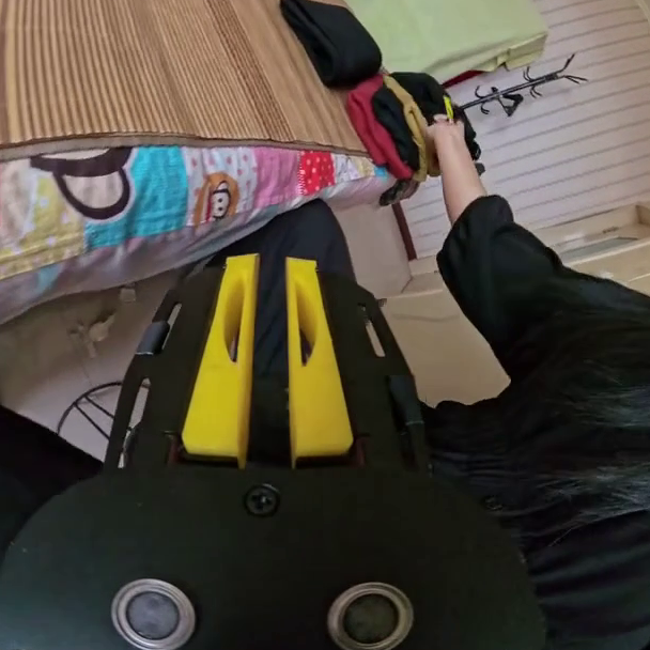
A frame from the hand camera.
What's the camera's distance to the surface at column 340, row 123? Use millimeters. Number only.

568

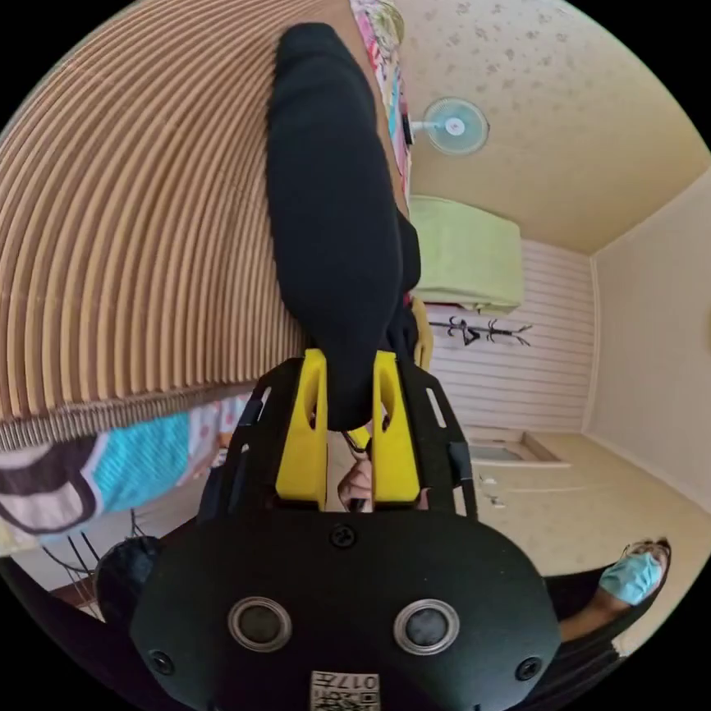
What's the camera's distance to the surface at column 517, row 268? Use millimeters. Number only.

1874

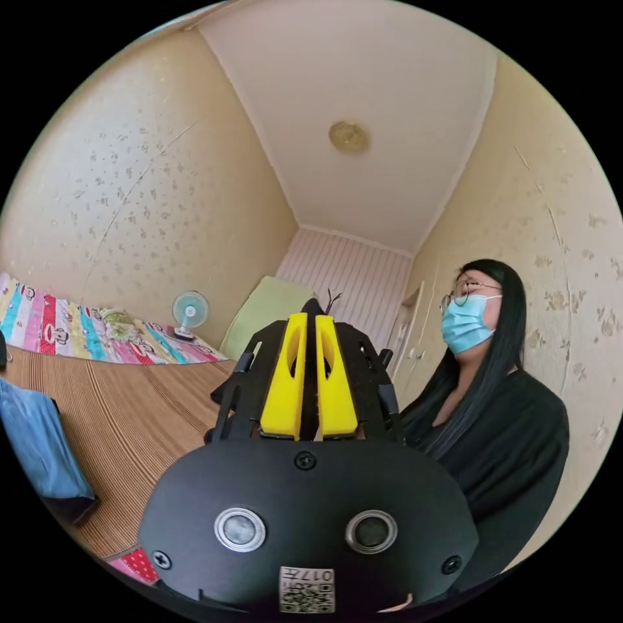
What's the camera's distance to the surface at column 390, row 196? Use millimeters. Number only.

1949

